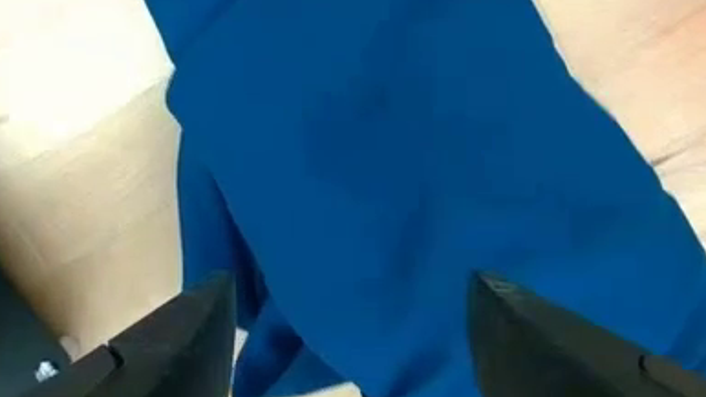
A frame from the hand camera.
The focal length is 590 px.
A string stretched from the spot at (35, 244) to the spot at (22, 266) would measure 0.012m.
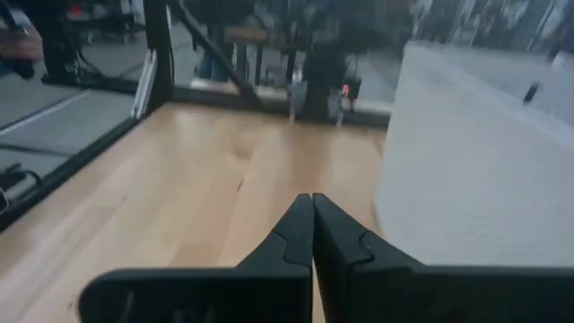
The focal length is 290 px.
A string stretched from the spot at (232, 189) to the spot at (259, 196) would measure 0.041m.
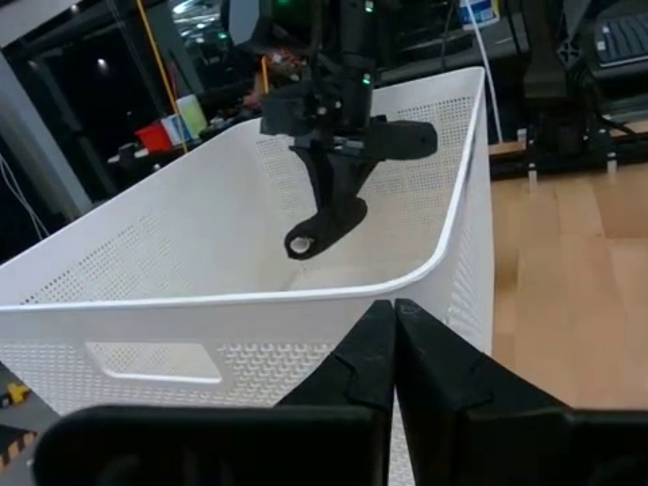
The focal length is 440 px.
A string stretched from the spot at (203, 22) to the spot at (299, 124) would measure 3.502m.
